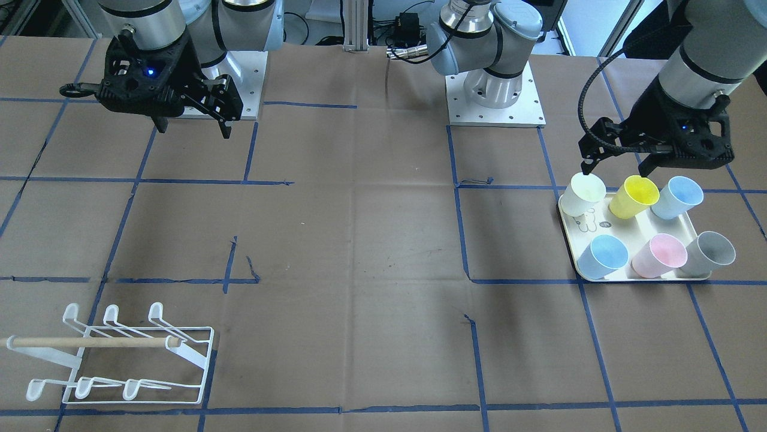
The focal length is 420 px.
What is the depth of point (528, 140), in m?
1.064
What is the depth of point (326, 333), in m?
0.799
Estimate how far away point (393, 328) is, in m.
0.809
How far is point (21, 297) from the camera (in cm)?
80.1
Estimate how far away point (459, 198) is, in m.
0.971
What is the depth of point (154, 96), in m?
0.535
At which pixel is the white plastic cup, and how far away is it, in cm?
(583, 190), 94.3 cm
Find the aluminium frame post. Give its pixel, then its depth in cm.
(355, 12), 109.0 cm
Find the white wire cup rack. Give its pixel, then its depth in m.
(150, 375), 0.745 m
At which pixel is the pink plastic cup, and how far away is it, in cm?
(664, 253), 87.4 cm
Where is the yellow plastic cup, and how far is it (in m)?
(635, 195), 0.931 m
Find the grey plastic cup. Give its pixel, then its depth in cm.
(711, 250), 87.9 cm
